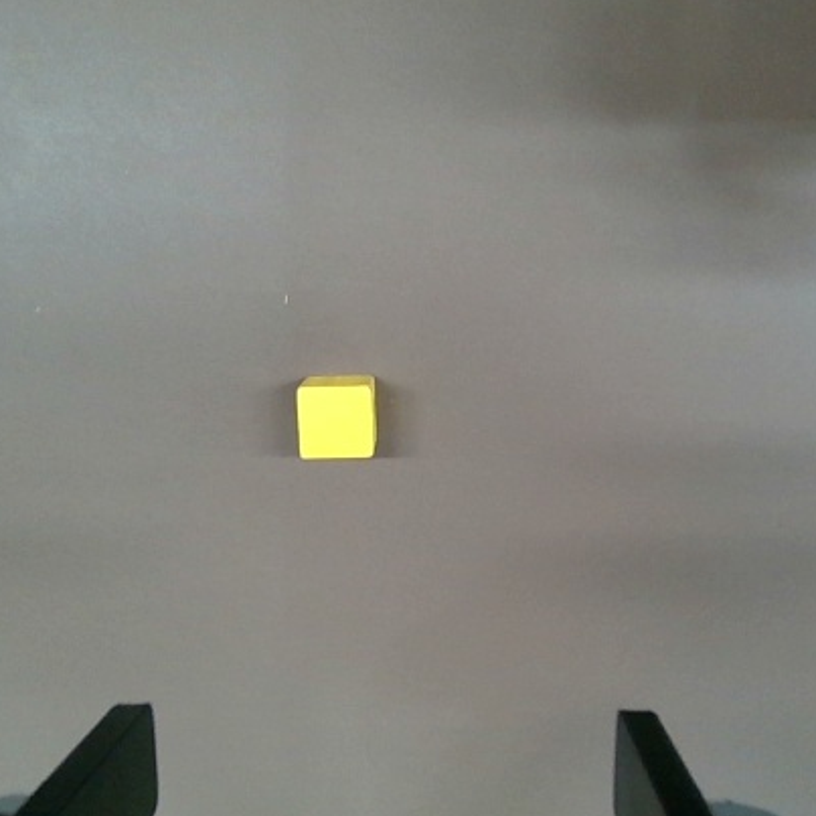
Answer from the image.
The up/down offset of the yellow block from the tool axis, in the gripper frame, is 4.4cm up.
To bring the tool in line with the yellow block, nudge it left.
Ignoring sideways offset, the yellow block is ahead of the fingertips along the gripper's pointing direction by 36.4cm.
